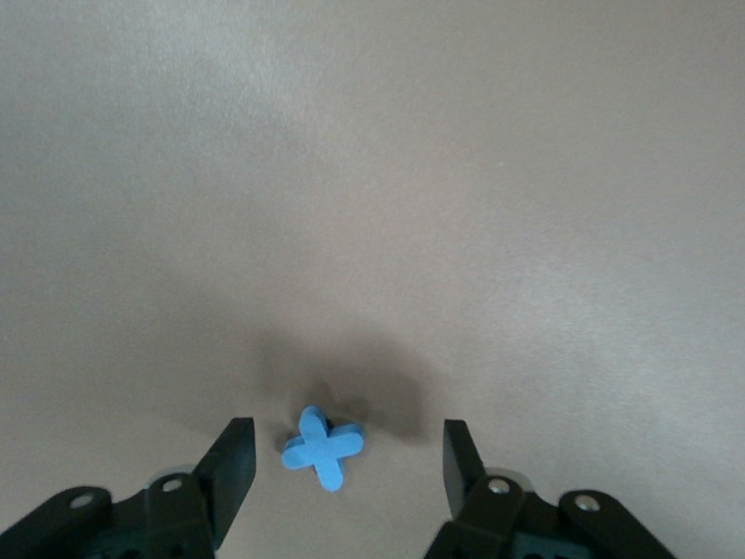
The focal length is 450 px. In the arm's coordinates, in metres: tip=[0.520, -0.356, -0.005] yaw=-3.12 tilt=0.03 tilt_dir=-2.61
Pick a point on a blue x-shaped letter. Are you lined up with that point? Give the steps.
Blue x-shaped letter: at (323, 447)
Where the gripper would land: (347, 455)
Gap right in the picture: about -0.009 m
Gap up in the picture: about 0.005 m
Picture right, in the arm's axes = (cos(yaw), sin(yaw)) = (cos(-3.12), sin(-3.12)) = (-1.000, -0.022)
Picture up, in the arm's axes = (-sin(yaw), cos(yaw)) = (0.022, -1.000)
Move = gap right * picture right + gap up * picture up = -0.009 * (-1.000, -0.022) + 0.005 * (0.022, -1.000) = (0.009, -0.005) m
New position = tip + move = (0.520, -0.356) + (0.009, -0.005) = (0.529, -0.361) m
Distance to move = sqrt(0.009^2 + (-0.005)^2) = 0.010 m
Lined up (within 0.02 m)? 0.010 < 0.02, so yes
